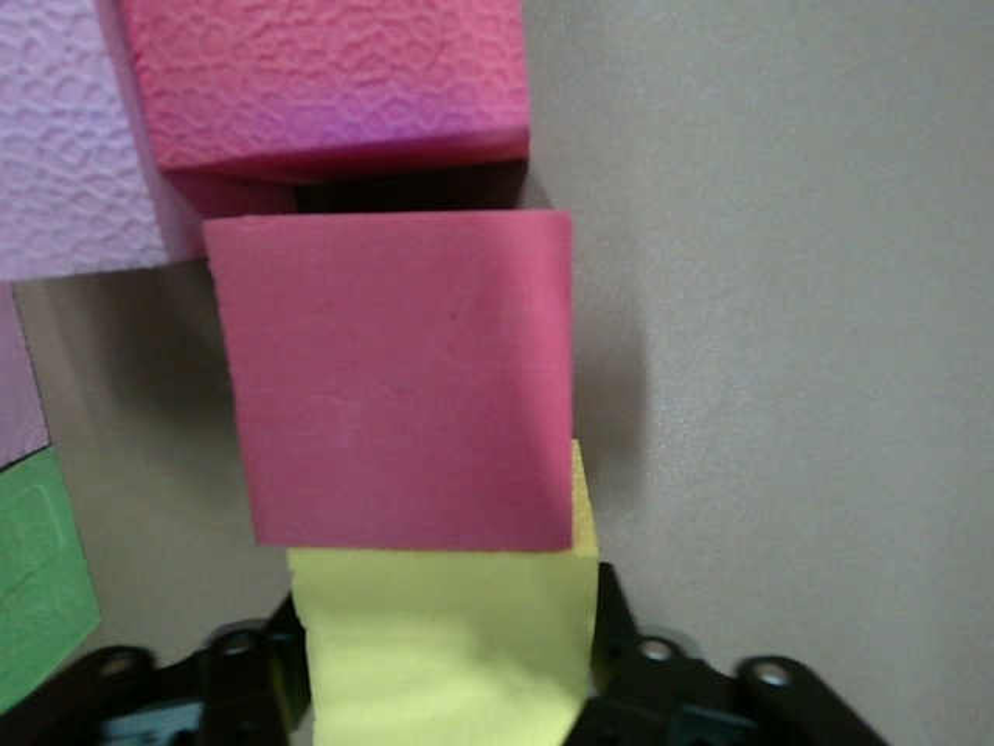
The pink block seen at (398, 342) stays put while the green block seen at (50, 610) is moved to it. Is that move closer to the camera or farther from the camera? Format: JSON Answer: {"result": "closer"}
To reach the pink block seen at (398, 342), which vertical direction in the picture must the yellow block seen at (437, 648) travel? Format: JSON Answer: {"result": "up"}
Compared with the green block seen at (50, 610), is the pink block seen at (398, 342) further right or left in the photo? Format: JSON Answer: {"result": "right"}
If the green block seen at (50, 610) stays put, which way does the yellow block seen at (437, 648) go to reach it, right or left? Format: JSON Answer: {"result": "left"}
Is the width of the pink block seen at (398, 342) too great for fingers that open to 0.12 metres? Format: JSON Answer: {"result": false}
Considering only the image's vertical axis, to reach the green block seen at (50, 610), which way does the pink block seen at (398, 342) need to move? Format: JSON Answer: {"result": "down"}
